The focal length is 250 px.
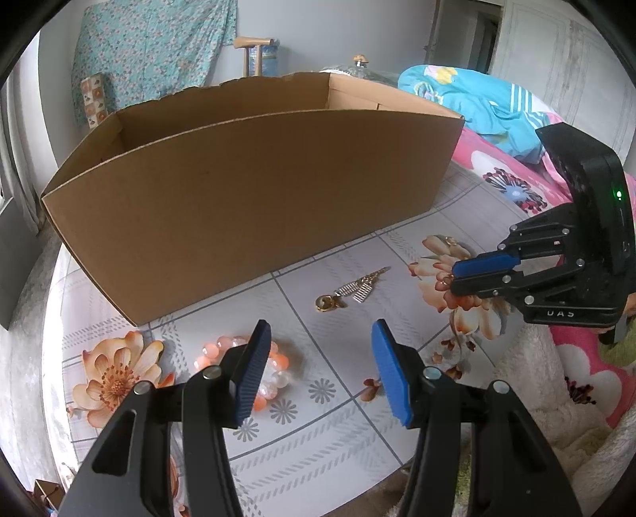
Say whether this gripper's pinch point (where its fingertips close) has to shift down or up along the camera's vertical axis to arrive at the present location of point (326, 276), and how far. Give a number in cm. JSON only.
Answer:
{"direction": "up", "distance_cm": 2.9}

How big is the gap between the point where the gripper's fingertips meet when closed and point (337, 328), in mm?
25

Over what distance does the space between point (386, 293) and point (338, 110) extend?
12.5 centimetres

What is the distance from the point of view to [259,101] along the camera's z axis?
10.03 inches

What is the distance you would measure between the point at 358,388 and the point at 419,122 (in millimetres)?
174

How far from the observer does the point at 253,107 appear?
0.257 metres

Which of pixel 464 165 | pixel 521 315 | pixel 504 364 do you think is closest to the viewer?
pixel 504 364

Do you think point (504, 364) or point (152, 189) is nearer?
point (152, 189)

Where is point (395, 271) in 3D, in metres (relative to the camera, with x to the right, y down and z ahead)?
(0.061, 0.003, 0.185)

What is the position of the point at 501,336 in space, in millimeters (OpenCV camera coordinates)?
(148, 56, 150)

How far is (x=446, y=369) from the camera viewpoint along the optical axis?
135 millimetres

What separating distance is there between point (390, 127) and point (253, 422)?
186mm

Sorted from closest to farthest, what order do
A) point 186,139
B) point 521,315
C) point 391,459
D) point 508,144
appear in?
point 186,139, point 391,459, point 521,315, point 508,144

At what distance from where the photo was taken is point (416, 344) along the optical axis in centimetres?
14.7

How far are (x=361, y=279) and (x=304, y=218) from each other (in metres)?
0.062

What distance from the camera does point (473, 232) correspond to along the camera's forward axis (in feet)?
0.745

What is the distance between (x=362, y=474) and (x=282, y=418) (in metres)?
0.055

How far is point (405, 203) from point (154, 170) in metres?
0.194

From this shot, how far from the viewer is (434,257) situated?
0.200 m

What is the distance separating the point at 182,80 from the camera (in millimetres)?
1236

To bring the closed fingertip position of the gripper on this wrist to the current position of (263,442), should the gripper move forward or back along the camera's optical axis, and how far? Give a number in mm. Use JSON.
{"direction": "back", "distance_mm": 28}

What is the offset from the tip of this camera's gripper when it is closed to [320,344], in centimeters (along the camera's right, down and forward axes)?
(0.1, 1.2, 1.3)

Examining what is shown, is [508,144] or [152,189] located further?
[508,144]

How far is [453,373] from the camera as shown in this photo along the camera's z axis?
133 mm

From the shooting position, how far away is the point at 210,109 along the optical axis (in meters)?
0.228

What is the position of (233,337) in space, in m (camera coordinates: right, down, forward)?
(-0.052, 0.043, 0.140)

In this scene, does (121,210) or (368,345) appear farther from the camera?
(368,345)
